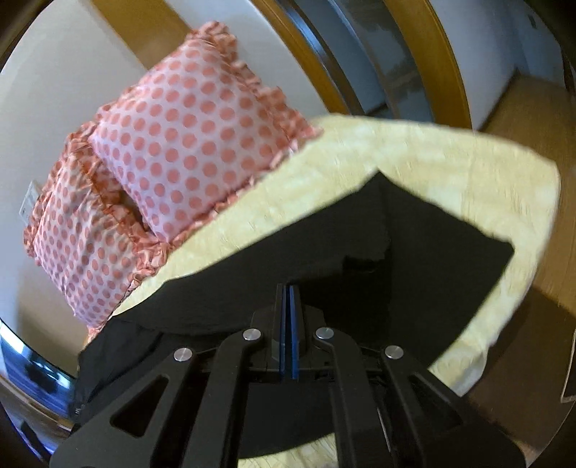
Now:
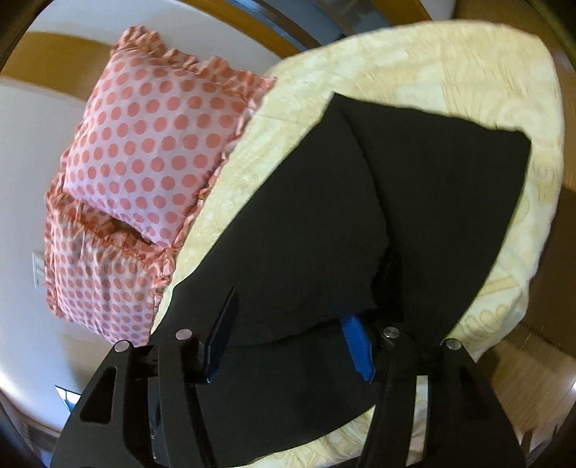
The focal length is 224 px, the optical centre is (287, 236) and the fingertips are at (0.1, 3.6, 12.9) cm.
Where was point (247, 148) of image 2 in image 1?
[279, 184]
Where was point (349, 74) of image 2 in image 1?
[392, 156]
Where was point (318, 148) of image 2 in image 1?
[352, 213]
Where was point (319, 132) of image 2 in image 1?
[355, 198]
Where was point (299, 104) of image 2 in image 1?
[340, 165]
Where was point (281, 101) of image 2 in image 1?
[323, 155]
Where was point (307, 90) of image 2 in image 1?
[351, 155]
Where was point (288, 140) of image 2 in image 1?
[323, 194]
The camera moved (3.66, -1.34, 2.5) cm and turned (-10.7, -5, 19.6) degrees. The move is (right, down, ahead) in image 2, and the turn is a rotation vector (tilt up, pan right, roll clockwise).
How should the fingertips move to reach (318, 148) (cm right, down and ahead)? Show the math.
In image 1: (352, 213)
Lens distortion: small
With the camera's turn undone = (352, 213) rotated by (10.7, 5, -19.6) degrees = (357, 143)
Disparity in x = 357 − 318 = 39 px
Pixels from centre = 357 − 287 = 70 px
Depth = (focal length × move right − pixels from centre × move ahead) ÷ disparity = (224 × 3.66 − 70 × 2.5) ÷ 39 = (819.84 − 175) ÷ 39 = 644.84 ÷ 39 = 16.5 cm
Right of the camera ≈ 2.5 cm
Down from the camera ≈ -6.9 cm
Offset = (right, down, depth) − fingertips = (2.5, -6.9, 16.5) − (0.1, 3.6, 12.9) = (2.4, -10.5, 3.6) cm
Between the fingers? no
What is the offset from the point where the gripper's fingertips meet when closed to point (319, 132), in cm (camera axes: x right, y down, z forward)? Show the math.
In image 1: (355, 198)
Lens distortion: small
With the camera's turn undone = (355, 198) rotated by (10.7, 5, -19.6) degrees = (356, 125)
Disparity in x = 356 − 319 = 37 px
Pixels from centre = 356 − 287 = 69 px
Depth = (focal length × move right − pixels from centre × move ahead) ÷ disparity = (224 × 3.66 − 69 × 2.5) ÷ 37 = (819.84 − 172.5) ÷ 37 = 647.34 ÷ 37 = 17.5 cm
Right of the camera ≈ 2.8 cm
Down from the camera ≈ -8.9 cm
Offset = (right, down, depth) − fingertips = (2.8, -8.9, 17.5) − (0.1, 3.6, 12.9) = (2.7, -12.5, 4.6) cm
Between the fingers? no
